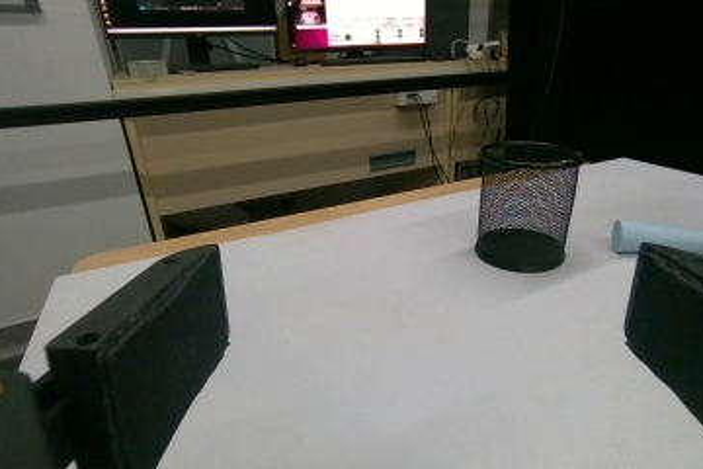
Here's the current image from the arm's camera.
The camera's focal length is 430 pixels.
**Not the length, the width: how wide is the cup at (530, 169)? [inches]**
I'd say 2.9 inches.

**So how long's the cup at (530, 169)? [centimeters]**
Estimated 12.6 centimeters.

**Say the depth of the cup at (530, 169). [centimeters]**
About 33.2 centimeters.

